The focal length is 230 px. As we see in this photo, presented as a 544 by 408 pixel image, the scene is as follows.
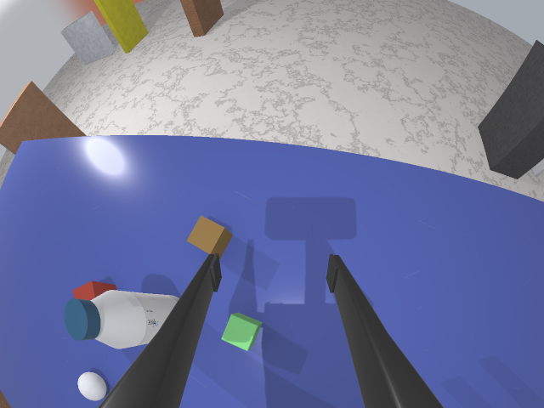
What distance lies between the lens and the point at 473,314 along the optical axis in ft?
0.615

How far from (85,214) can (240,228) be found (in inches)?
10.97

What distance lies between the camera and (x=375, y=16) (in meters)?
1.622

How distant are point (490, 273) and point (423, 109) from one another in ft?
4.237

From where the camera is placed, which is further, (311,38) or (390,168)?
(311,38)

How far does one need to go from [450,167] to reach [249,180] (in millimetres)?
1184

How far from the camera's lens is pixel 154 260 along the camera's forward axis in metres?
0.262

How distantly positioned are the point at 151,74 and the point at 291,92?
123.7cm

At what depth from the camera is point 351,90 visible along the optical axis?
1213mm

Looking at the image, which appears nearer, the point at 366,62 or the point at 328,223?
the point at 328,223

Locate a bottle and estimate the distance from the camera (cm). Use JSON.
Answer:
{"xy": [118, 317], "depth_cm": 13.2}

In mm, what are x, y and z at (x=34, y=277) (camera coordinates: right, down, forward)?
(-466, 144, 271)

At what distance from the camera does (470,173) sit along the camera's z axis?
0.934 m

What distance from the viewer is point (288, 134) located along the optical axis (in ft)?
3.706

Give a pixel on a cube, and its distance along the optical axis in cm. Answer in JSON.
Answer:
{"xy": [241, 331], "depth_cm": 19.7}

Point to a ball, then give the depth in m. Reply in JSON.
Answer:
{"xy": [92, 386], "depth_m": 0.169}

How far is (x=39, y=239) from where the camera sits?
0.988 ft

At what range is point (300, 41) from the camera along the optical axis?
4.840ft

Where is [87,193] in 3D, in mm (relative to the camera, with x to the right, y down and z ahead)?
(-323, -19, 319)

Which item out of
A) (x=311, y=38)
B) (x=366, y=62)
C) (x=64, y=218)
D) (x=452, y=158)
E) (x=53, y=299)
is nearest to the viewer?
(x=53, y=299)
